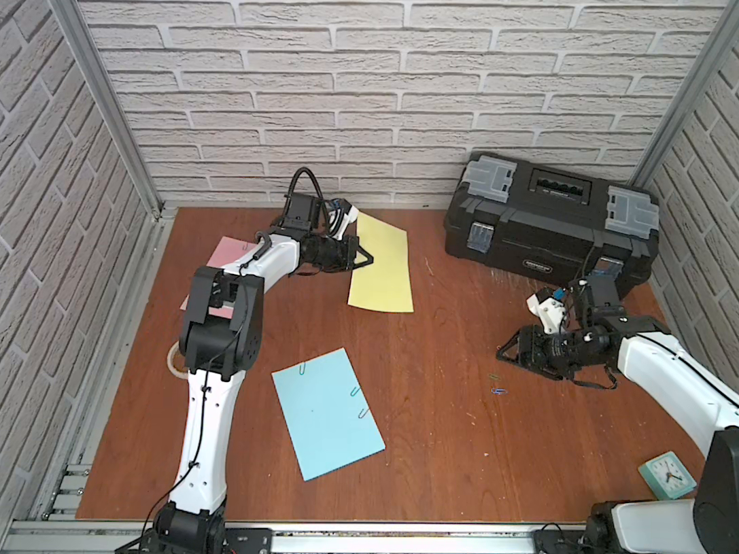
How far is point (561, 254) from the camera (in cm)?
99.1
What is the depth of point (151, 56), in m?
0.97
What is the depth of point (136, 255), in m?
1.18
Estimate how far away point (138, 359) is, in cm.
97.0
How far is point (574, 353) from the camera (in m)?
0.74
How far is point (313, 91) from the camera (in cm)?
103.1
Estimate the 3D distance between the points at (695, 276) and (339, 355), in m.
0.74
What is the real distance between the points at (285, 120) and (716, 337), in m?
0.98
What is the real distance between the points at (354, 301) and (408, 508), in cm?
38.5
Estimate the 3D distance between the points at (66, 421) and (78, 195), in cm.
42.5
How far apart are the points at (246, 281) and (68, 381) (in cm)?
52.8
